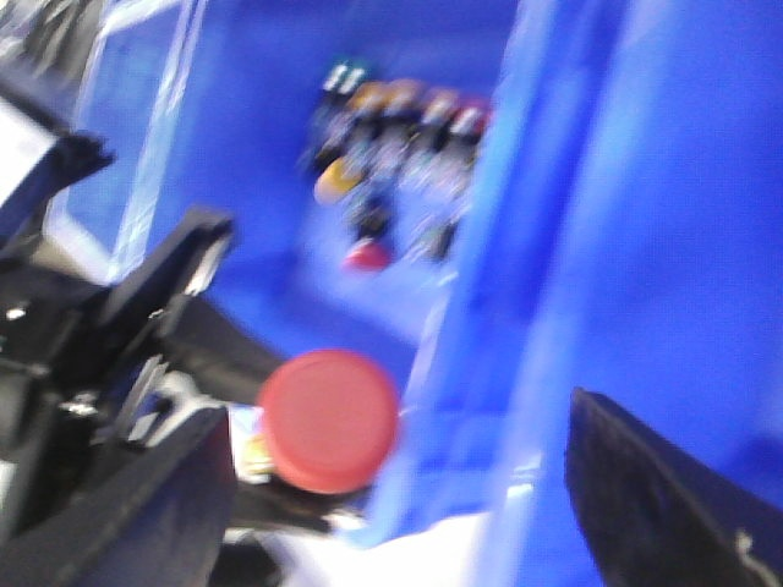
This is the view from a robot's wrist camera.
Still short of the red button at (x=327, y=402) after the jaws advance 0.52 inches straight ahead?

yes

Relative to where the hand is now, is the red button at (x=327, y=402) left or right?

left

